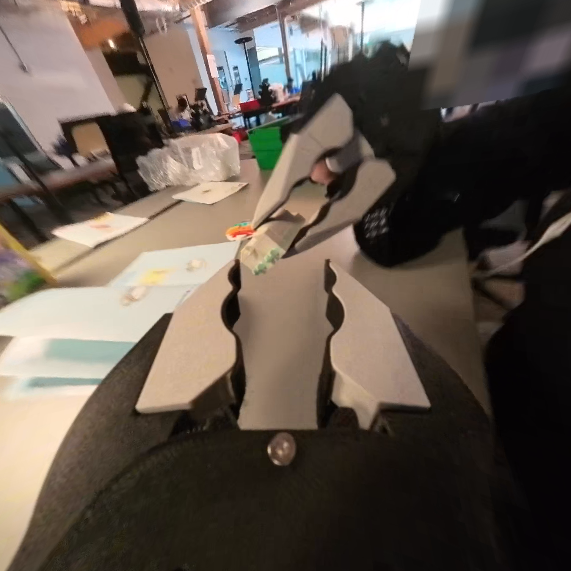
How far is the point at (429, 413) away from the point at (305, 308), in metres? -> 0.186 m
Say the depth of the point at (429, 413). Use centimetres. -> 6.1 cm
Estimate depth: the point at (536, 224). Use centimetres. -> 75.4 cm
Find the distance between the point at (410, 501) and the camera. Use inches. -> 1.7 in
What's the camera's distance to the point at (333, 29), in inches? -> 194.3 in
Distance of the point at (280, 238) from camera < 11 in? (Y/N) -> Y
